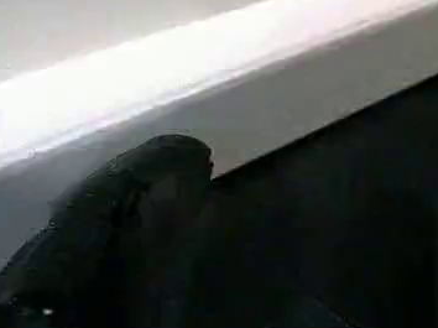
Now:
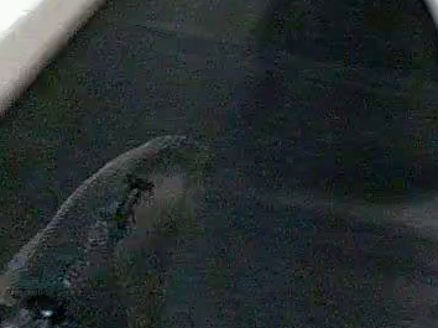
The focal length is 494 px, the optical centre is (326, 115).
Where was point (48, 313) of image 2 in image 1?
on the gripper
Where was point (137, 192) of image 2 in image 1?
on the gripper
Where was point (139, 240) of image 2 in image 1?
on the gripper
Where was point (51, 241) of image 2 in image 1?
on the gripper
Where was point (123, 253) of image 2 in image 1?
on the gripper
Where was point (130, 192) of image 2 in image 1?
on the gripper
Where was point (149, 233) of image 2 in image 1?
on the gripper
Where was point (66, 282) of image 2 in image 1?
on the gripper
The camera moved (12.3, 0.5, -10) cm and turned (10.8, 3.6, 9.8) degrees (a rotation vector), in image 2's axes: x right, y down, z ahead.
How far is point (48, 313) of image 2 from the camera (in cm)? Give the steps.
Match in image 1: it moves with the camera, so can't triangulate
Depth by eye ≈ 5.5 cm
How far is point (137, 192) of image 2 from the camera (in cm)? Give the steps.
Match in image 1: it moves with the camera, so can't triangulate
Depth by eye ≈ 7.5 cm
